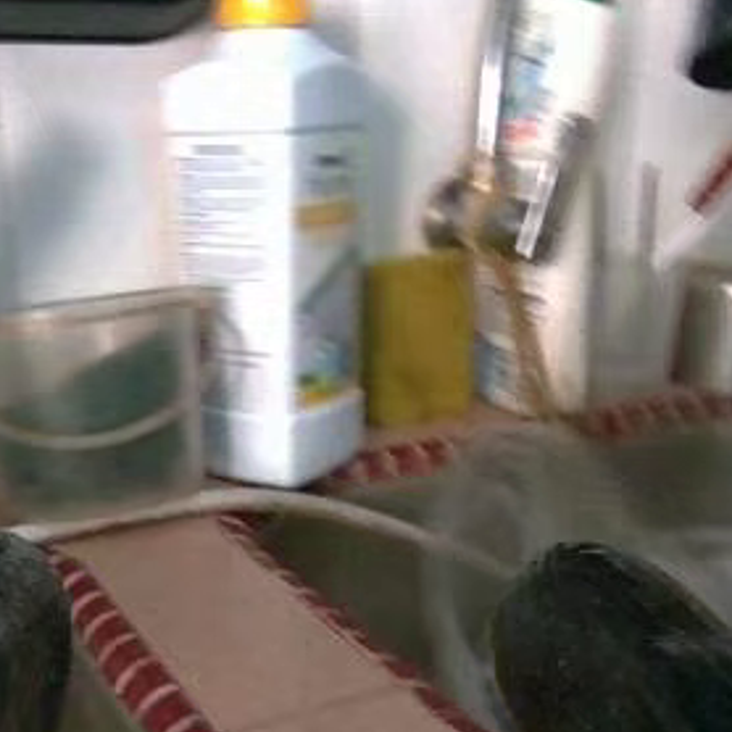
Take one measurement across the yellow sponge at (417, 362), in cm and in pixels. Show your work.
Physical size ≈ 9.0 cm
Edges: (417, 256), (417, 422)
Apparent size = 422 − 256 = 166 px
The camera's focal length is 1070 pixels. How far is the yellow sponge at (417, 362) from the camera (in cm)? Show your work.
Depth = focal length × physical size ÷ apparent size = 1070 × 9.0 ÷ 166 = 58.0 cm
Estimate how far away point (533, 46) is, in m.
0.542
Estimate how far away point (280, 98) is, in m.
0.443
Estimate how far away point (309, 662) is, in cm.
35.4
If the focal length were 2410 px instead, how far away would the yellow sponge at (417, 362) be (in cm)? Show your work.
Depth = focal length × physical size ÷ apparent size = 2410 × 9.0 ÷ 166 = 130.7 cm
